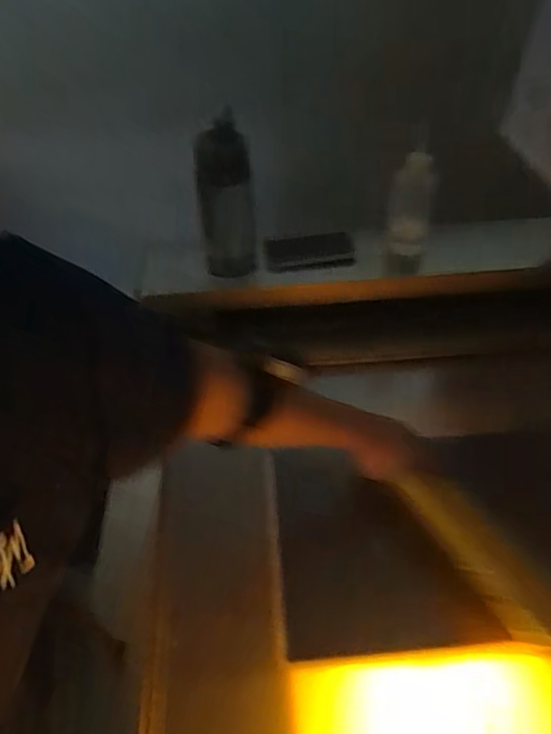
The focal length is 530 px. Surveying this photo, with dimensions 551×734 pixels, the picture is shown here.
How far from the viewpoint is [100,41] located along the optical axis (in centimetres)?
83.7

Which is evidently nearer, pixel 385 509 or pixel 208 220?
pixel 385 509

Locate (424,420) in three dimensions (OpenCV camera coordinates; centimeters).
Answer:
(29.2, 10.5, 104.0)

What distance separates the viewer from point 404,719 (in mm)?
737

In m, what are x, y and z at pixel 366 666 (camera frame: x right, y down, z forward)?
(0.133, 0.436, 0.771)

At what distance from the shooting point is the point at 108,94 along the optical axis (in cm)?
88.1

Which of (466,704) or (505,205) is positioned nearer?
(466,704)

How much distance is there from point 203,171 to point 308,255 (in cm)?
22.5

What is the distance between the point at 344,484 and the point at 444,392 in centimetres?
35.2

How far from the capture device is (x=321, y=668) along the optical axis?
78.1cm

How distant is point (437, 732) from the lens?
0.719 m

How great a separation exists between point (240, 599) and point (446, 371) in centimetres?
52.6

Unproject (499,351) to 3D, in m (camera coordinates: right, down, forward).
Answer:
(0.397, -0.028, 0.940)

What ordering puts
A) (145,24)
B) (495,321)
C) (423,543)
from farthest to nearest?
1. (495,321)
2. (145,24)
3. (423,543)

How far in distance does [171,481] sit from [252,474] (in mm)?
143

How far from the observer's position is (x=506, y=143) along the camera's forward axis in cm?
87.2

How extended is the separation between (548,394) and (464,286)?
253 mm

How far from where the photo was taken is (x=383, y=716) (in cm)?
74.5

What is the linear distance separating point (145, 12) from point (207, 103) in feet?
0.506

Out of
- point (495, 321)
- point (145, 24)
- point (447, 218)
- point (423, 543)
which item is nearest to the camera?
point (423, 543)

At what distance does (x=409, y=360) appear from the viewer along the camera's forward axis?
3.068 feet

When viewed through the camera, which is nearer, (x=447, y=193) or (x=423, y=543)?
(x=423, y=543)

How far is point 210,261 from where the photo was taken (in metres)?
0.916
